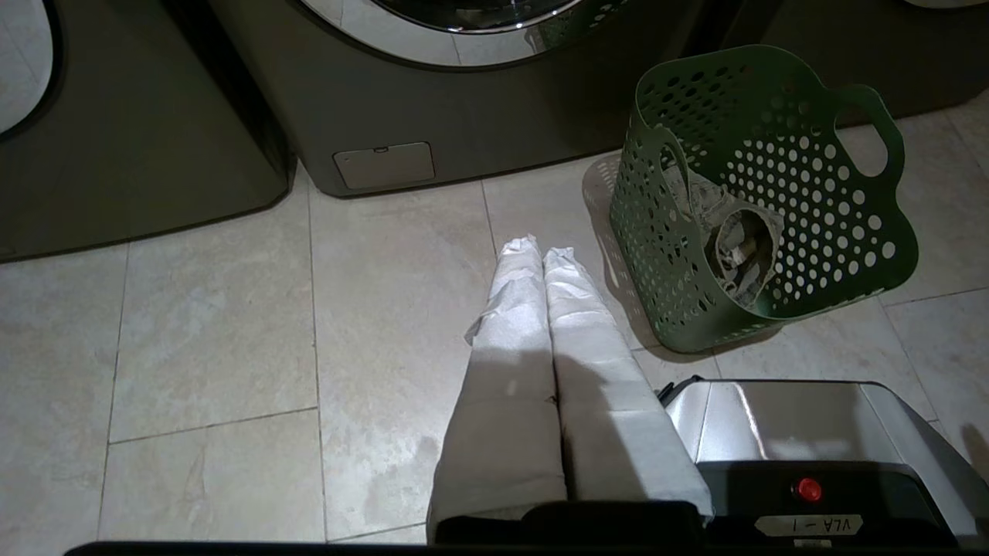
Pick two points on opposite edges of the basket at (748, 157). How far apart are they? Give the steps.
Real size: about 43.6 cm
Endpoints: (715, 52), (800, 319)
Apparent size = sqrt((800 - 715)^2 + (319 - 52)^2) = 280 px
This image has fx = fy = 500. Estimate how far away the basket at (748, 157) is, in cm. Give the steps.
Depth = focal length * real size / apparent size = 500 * 43.6 / 280 = 77.9 cm
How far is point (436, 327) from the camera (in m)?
0.892
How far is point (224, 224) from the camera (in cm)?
96.1
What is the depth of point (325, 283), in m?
0.922
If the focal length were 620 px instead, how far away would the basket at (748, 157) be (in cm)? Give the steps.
Depth = focal length * real size / apparent size = 620 * 43.6 / 280 = 96.5 cm
